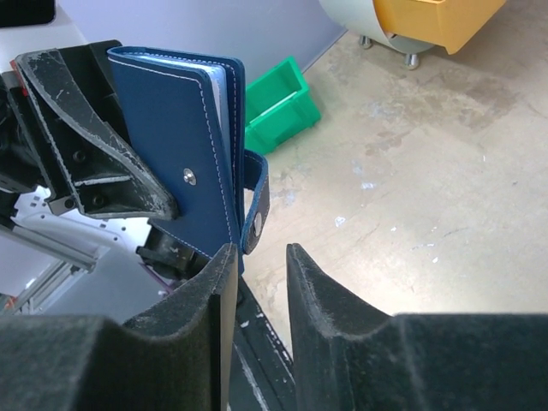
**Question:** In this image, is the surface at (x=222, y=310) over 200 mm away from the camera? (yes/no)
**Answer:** No.

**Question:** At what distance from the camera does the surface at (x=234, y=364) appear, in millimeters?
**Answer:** 540

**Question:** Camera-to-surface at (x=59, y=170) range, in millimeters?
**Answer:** 233

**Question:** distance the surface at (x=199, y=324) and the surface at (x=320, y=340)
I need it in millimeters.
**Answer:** 24

